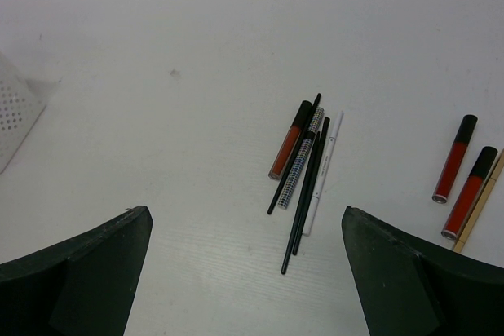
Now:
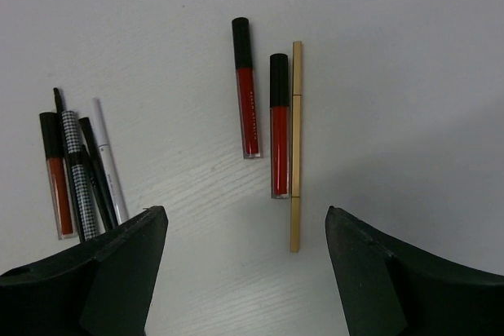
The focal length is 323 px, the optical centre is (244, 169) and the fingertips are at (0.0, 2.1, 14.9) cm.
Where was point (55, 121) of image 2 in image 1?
[310, 110]
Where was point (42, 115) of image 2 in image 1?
[304, 101]
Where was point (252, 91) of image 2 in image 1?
[461, 159]
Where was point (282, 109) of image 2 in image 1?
[478, 179]
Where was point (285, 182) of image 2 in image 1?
[458, 227]
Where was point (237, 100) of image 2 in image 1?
[445, 160]
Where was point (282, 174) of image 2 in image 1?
[458, 221]
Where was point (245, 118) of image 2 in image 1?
[448, 172]
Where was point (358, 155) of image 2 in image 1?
out of view
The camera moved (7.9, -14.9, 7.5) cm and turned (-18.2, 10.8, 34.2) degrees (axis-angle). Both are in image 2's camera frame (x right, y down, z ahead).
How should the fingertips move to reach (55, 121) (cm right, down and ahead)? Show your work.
In image 1: (310, 110)
Lens distortion: small
Corrected for the turn = (310, 110) rotated by (18.2, -10.8, -34.2) degrees = (174, -12)
Disparity in y = -12 - 121 = -133 px
Pixels from centre = -12 - 169 = -181 px
Depth = (focal length × move down - pixels from centre × move ahead) / disparity = (323 × (-14.9) - (-181) × 7.5) / (-133) = (-4812.7 - (-1357.5)) / (-133) = -3455.2 / (-133) = 26.0 cm
Right of the camera ≈ -15.4 cm
Down from the camera ≈ -3.9 cm
From the fingertips = (right, down, depth) - fingertips = (-15.4, -3.9, 26.0) - (0.0, 2.1, 14.9) = (-15.4, -6.0, 11.1) cm
Is that point where the fingertips would close? no
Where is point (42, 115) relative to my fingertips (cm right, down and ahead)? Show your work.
In image 1: (304, 101)
Lens distortion: small
Corrected for the turn = (304, 101) rotated by (18.2, -10.8, -34.2) degrees = (162, -19)
Disparity in y = -19 - 115 = -134 px
Pixels from centre = -19 - 169 = -188 px
Depth = (focal length × move down - pixels from centre × move ahead) / disparity = (323 × (-14.9) - (-188) × 7.5) / (-134) = (-4812.7 - (-1410)) / (-134) = -3402.7 / (-134) = 25.4 cm
Right of the camera ≈ -16.1 cm
Down from the camera ≈ -4.3 cm
From the fingertips = (right, down, depth) - fingertips = (-16.1, -4.3, 25.4) - (0.0, 2.1, 14.9) = (-16.1, -6.4, 10.5) cm
Is that point where the fingertips would close? no
